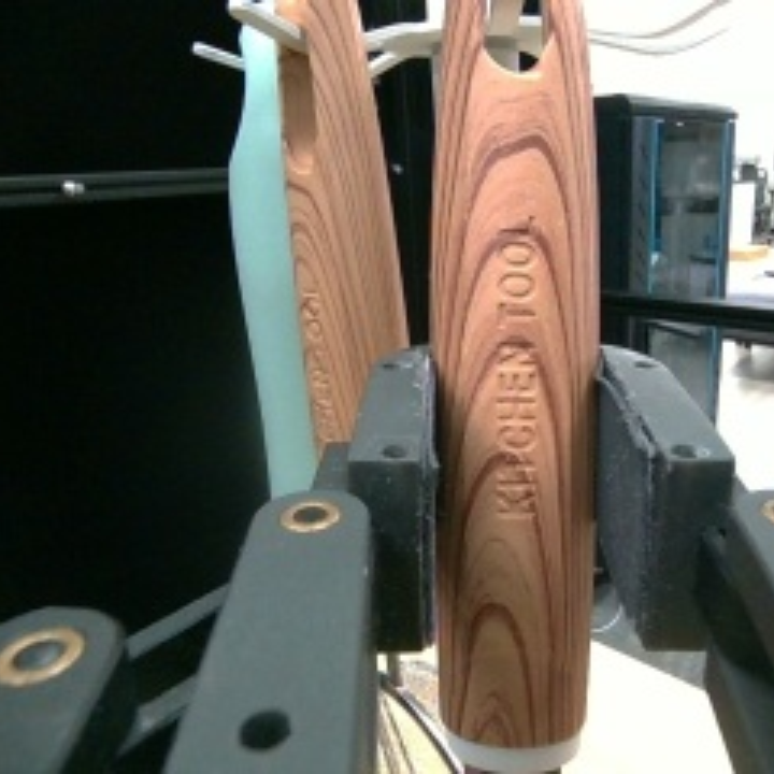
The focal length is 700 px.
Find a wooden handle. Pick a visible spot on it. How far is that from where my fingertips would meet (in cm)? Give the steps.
Where the fingertips would meet: at (527, 427), depth ~ 11.2 cm
Wooden handle: at (514, 227), depth ~ 9.5 cm
Forward = object depth - fingertip depth = 9.5 - 11.2 = -1.7 cm
Right of the fingertips ~ -0.3 cm
Down from the fingertips ~ -2.8 cm
Total distance = sqrt(forward**2 + right**2 + down**2) = sqrt((-1.7)**2 + (-0.3)**2 + (-2.8)**2) = 3.3 cm
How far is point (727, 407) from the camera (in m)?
3.004
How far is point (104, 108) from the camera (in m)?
0.997
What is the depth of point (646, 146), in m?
1.433
